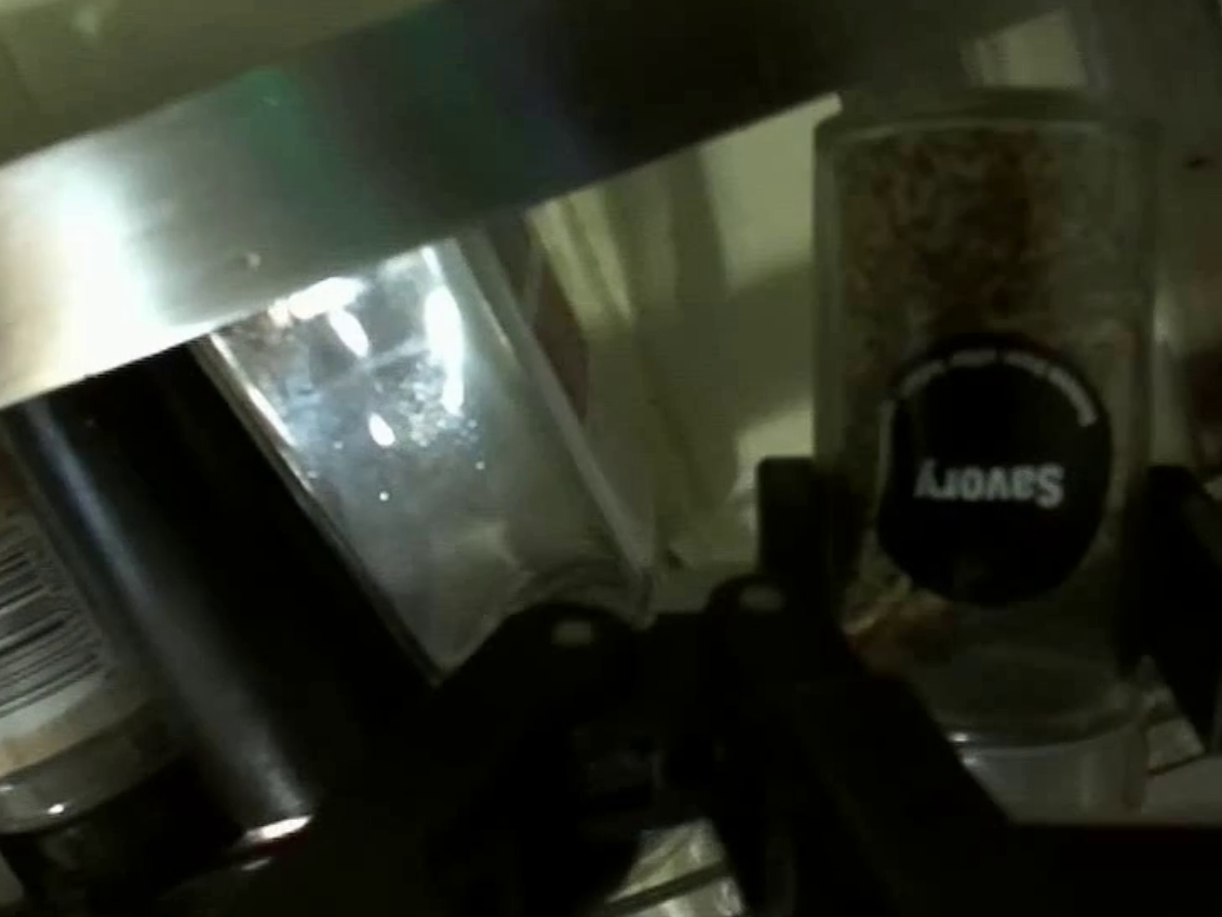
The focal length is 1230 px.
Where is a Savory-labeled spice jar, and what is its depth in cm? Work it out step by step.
Pixel: (981, 237)
Endpoints: (974, 749), (987, 89)
Size in the image = sqrt((987 - 974)^2 + (749 - 89)^2) = 660 px
Physical size: about 7.6 cm
Distance from the camera = focal length * physical size / size in the image = 1230 * 7.6 / 660 = 14.2 cm
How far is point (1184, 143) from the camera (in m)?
0.23
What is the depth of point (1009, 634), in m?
0.14
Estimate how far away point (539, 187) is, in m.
0.14
